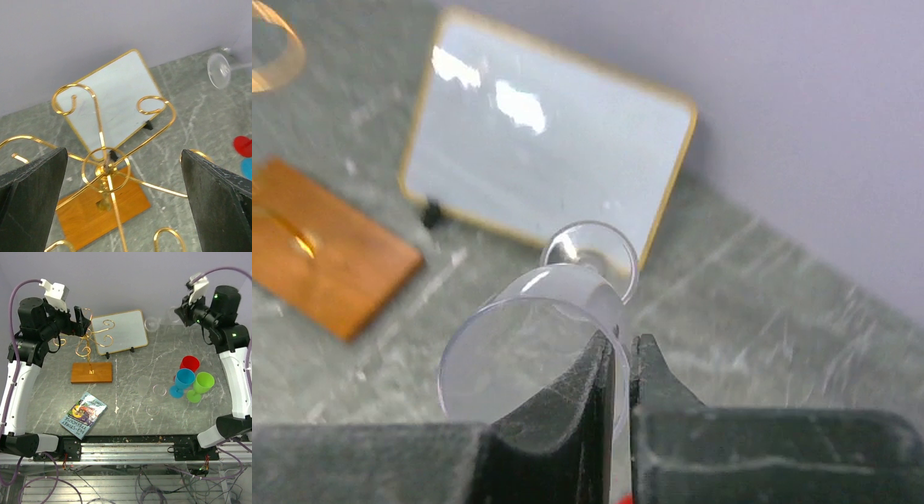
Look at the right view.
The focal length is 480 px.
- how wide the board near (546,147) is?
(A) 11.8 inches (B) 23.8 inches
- (A)
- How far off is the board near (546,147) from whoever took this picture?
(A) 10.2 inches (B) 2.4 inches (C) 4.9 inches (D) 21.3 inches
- (D)
